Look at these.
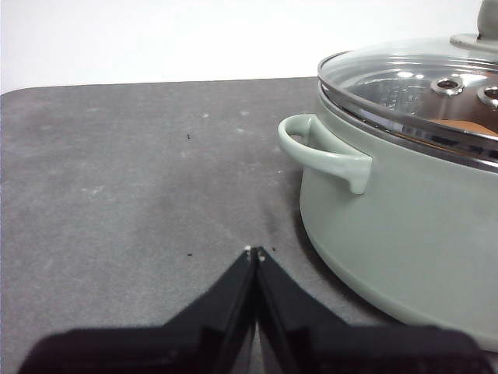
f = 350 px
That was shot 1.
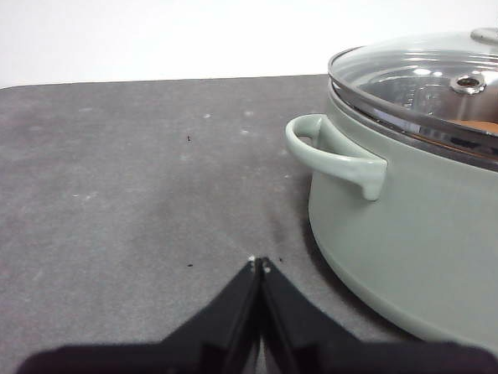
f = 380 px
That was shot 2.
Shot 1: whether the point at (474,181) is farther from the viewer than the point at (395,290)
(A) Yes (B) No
(B) No
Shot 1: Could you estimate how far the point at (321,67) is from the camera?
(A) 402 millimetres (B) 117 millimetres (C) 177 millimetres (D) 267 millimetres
(D) 267 millimetres
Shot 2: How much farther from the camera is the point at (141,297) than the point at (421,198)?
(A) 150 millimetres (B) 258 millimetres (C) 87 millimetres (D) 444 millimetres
(C) 87 millimetres
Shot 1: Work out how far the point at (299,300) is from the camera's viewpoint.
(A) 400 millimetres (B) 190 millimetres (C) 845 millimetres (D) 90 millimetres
(D) 90 millimetres
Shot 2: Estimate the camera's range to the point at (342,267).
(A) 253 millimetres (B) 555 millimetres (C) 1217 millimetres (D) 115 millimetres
(A) 253 millimetres
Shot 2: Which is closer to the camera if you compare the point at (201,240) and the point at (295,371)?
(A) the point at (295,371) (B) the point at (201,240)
(A) the point at (295,371)
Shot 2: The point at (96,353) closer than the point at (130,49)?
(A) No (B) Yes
(B) Yes
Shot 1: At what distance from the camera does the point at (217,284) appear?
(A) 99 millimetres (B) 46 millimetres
(A) 99 millimetres
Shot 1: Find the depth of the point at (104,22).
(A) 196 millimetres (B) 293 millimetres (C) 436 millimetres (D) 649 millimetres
(D) 649 millimetres
